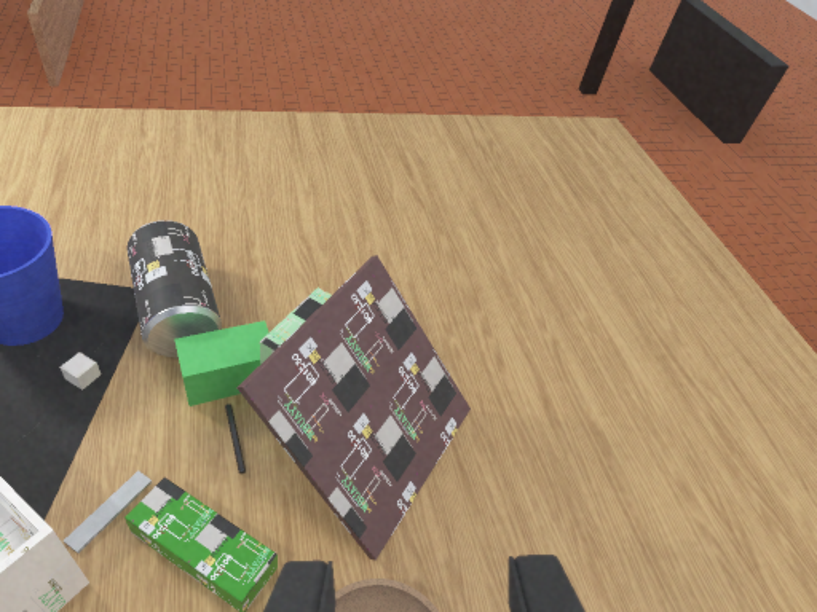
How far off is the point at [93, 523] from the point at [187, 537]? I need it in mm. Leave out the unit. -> 78
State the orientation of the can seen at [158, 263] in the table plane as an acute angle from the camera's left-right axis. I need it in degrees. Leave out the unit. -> 67
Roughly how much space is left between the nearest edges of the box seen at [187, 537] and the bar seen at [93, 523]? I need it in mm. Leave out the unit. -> 17
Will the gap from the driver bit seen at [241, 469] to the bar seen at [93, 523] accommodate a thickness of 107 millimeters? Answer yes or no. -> no
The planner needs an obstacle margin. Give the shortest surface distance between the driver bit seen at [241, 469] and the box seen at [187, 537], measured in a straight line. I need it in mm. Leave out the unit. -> 41
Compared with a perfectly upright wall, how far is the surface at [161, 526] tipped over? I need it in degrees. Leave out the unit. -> 90
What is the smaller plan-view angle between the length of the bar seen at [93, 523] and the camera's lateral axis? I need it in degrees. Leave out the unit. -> 59
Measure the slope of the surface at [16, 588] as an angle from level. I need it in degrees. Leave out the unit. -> 90
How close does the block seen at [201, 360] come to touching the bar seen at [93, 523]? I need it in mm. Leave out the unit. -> 67
